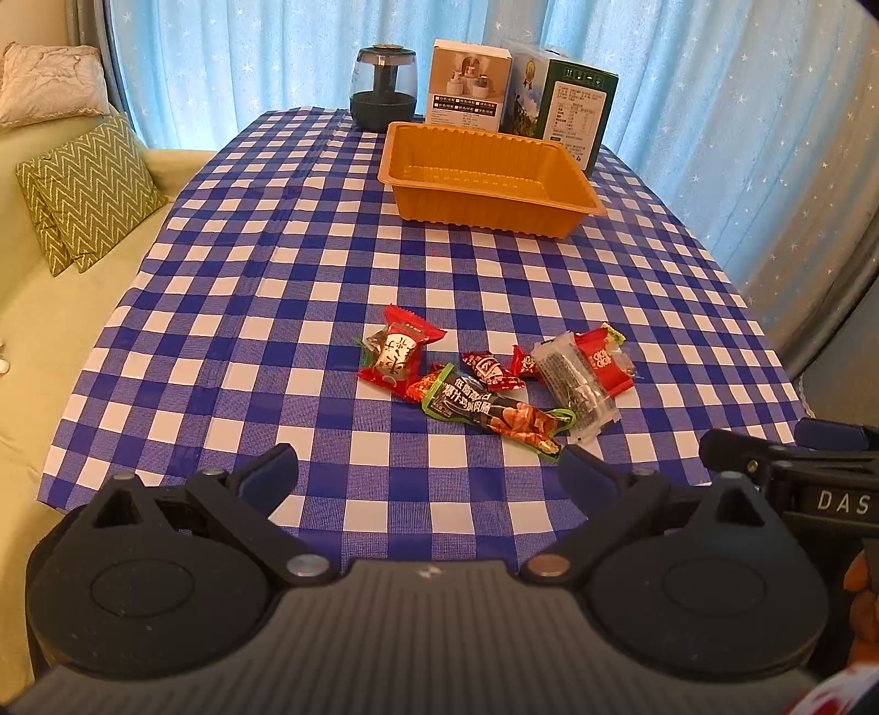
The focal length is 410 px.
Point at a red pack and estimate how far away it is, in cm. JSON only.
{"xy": [391, 353], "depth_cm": 31.1}
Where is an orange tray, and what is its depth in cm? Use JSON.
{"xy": [529, 170], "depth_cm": 58.9}
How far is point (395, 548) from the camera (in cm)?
24.0
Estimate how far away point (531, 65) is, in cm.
55.8
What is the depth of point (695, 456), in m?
0.307
